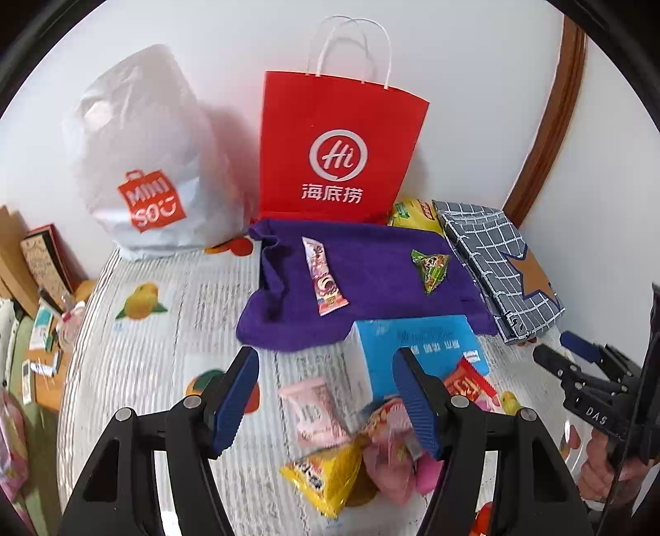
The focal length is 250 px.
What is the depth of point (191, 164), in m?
0.255
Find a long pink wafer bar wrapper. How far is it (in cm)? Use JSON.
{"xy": [324, 276], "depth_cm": 33.7}
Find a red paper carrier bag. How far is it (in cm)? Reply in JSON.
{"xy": [338, 157], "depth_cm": 33.4}
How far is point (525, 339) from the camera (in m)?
0.320
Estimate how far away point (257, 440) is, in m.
0.211
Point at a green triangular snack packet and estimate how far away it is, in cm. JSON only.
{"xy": [429, 266], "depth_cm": 37.4}
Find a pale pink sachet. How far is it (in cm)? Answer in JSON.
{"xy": [316, 412], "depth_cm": 22.3}
